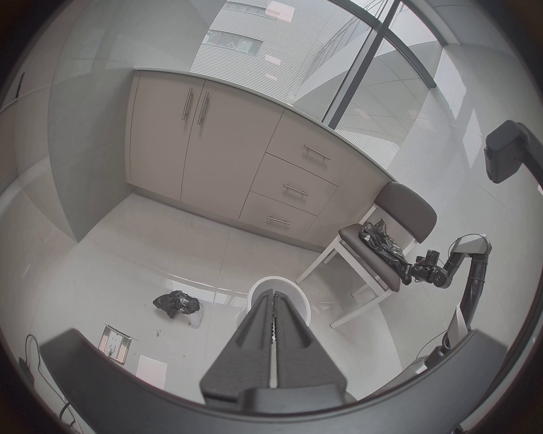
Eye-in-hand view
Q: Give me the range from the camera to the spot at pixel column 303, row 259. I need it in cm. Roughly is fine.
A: 103 centimeters.
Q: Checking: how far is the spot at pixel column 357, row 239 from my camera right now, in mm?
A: 594 millimeters.
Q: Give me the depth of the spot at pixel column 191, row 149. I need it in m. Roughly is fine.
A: 0.62 meters.
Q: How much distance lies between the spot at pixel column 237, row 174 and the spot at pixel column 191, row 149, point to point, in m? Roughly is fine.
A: 0.26 meters.
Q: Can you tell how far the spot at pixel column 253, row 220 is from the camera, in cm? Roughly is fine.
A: 90 centimeters.
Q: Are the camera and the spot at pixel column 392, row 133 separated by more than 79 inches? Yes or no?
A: No.
